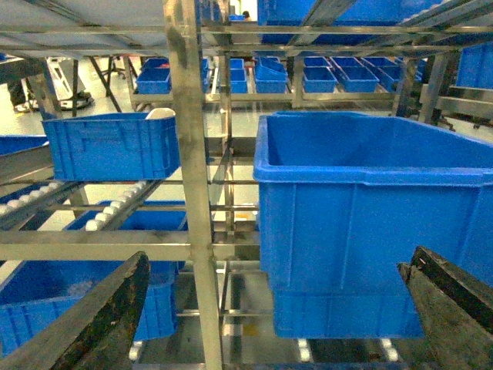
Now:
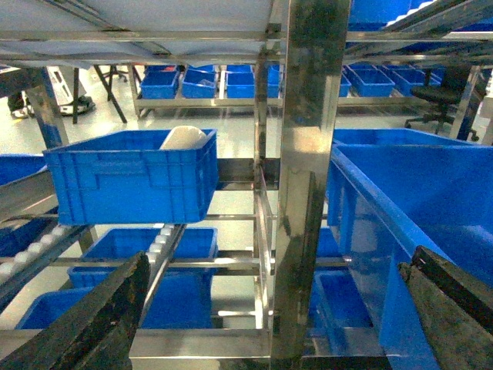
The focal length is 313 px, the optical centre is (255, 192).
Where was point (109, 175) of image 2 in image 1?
[93, 139]
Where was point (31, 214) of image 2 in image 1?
[32, 179]
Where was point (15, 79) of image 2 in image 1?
[18, 67]
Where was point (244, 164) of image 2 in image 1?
[214, 142]
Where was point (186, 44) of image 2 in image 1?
[149, 36]
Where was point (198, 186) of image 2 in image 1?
[164, 150]
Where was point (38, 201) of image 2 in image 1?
[38, 169]
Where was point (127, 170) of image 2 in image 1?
[107, 136]
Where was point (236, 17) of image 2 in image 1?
hidden
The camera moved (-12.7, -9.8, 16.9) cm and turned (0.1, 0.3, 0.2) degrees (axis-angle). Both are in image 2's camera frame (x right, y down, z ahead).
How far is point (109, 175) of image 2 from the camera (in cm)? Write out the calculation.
Match in image 1: (93, 139)
Lens distortion: small
With the camera's turn undone = (93, 139) rotated by (-0.1, -0.3, -0.2) degrees = (91, 140)
Shift in y = 140 - 175 = -35 px
Pixels from centre = 140 - 192 = -52 px
Depth = (focal length * move down - pixels from centre * move ahead) / shift = (313 * (-9.8) - (-52) * 16.9) / (-35) = (-3067.4 - (-878.8)) / (-35) = -2188.6 / (-35) = 62.5 cm
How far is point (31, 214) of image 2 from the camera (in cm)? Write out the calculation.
Match in image 1: (32, 179)
Lens distortion: small
With the camera's turn undone = (32, 179) rotated by (-0.1, -0.3, -0.2) degrees = (29, 180)
Shift in y = 180 - 214 = -34 px
Pixels from centre = 180 - 192 = -12 px
Depth = (focal length * move down - pixels from centre * move ahead) / shift = (313 * (-9.8) - (-12) * 16.9) / (-34) = (-3067.4 - (-202.8)) / (-34) = -2864.6 / (-34) = 84.3 cm
